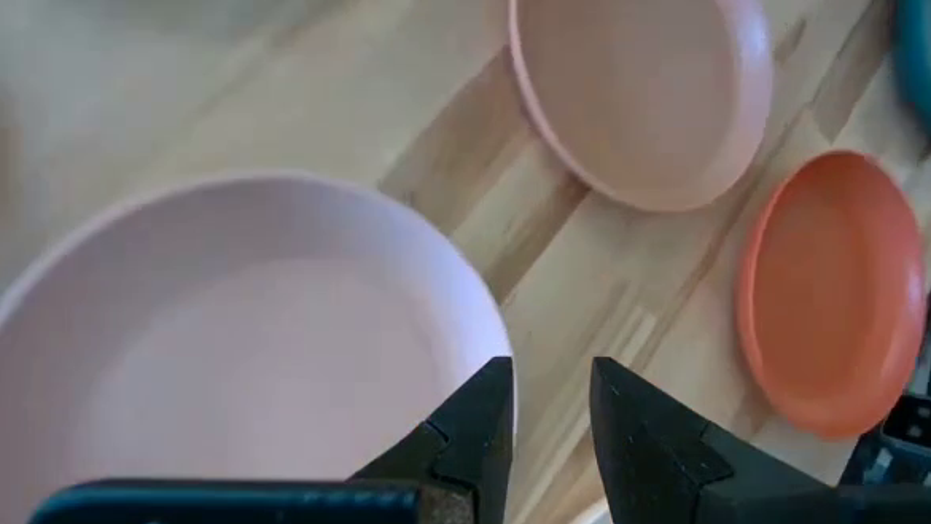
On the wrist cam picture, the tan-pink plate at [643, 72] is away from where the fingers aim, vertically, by 0.074 m up.
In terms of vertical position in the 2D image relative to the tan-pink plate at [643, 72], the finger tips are further down.
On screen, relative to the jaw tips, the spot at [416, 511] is lower.
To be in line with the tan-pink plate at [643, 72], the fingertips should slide 0.068 m right.
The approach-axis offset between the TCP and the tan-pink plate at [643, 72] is 0.237 m.
